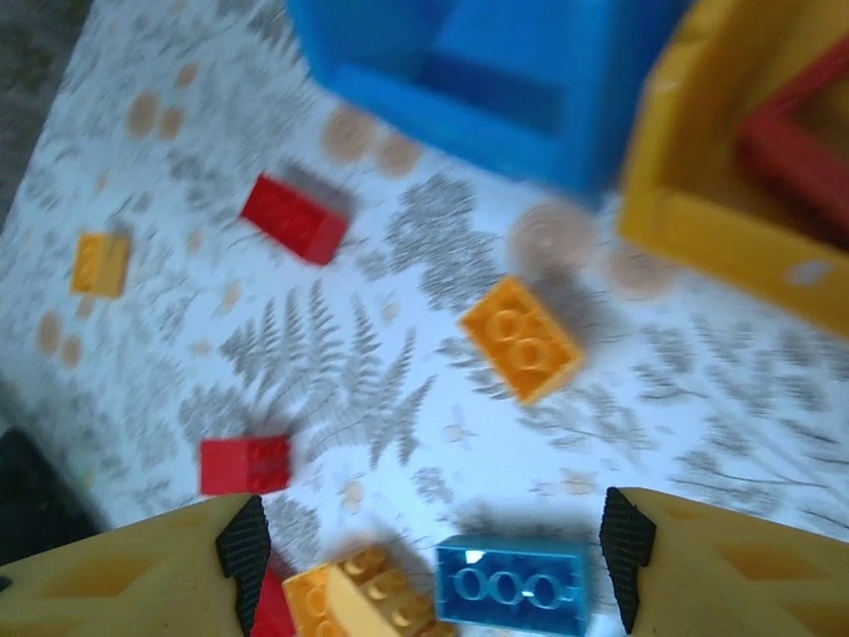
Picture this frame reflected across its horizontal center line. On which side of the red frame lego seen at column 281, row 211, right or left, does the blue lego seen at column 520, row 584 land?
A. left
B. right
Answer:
B
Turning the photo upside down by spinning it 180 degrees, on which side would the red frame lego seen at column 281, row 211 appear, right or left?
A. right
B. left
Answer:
A
